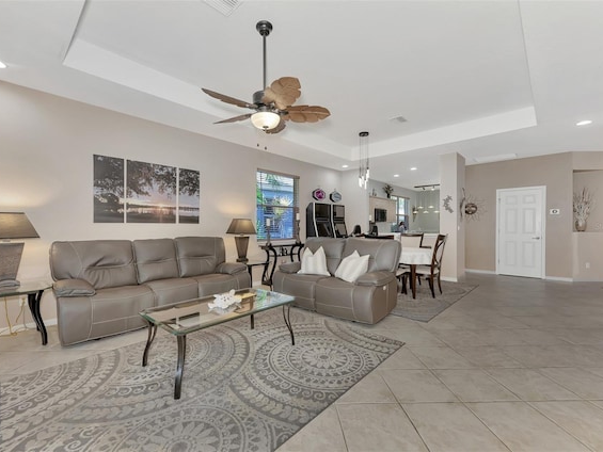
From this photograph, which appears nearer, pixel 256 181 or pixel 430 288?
pixel 430 288

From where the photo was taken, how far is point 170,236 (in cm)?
431

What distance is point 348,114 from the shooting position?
14.7ft

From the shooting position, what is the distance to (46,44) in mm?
2333

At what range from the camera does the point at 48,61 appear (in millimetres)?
2552

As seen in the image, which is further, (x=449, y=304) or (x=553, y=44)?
(x=449, y=304)

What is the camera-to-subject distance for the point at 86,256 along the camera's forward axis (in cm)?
317

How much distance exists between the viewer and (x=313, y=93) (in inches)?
147

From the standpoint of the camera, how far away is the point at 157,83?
126 inches

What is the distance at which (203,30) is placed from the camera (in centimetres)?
252

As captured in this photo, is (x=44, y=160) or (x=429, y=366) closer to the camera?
(x=429, y=366)

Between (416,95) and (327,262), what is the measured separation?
2.62 metres

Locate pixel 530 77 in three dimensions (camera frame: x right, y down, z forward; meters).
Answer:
(2.39, -1.55, 3.02)

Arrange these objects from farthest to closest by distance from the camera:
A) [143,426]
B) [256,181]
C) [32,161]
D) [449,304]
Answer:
[256,181]
[449,304]
[32,161]
[143,426]

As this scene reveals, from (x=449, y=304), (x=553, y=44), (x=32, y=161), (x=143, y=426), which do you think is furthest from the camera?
(x=449, y=304)

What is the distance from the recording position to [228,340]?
2.85 meters

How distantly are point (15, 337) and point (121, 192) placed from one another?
1960 millimetres

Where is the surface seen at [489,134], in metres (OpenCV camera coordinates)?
(3.01, -1.47, 4.63)

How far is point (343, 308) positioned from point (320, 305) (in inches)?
12.8

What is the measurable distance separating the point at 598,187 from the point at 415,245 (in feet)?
14.3

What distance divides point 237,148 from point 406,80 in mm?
3079

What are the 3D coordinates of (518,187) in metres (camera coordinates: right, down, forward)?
(4.94, -0.89, 6.60)

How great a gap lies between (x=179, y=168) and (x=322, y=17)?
304 centimetres
